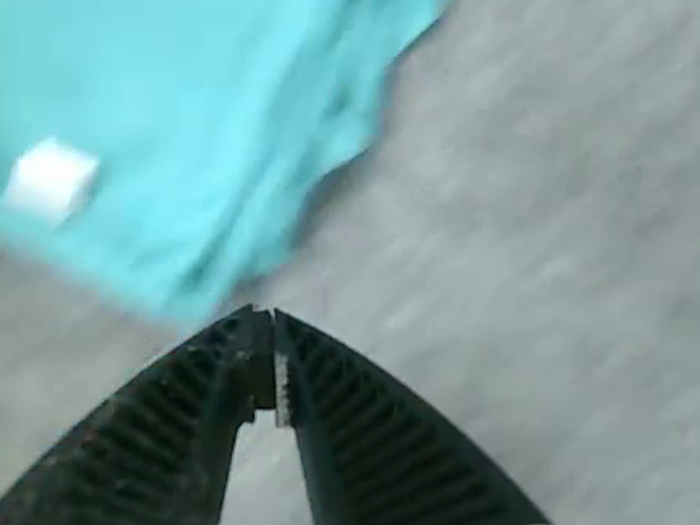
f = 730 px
Euclidean distance the white tag at (51, 179) to the teal shirt at (106, 26): 4.7 cm
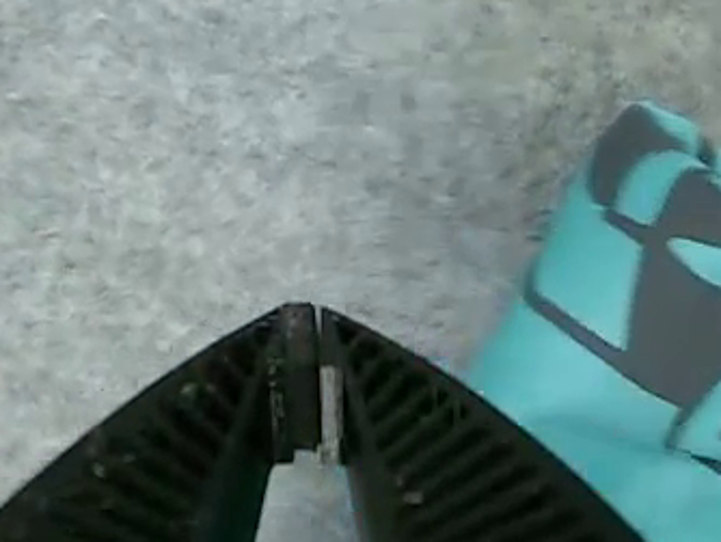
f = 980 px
Euclidean distance the spot at (378, 303) to the spot at (253, 98): 4.7 cm
